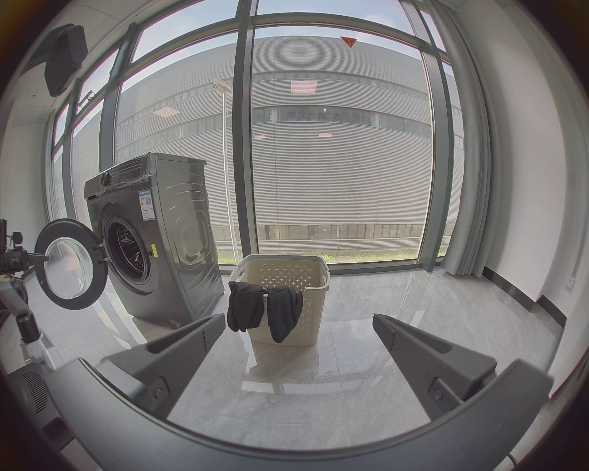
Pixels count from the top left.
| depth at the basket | 787 mm |
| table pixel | Can't see any table |
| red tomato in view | No |
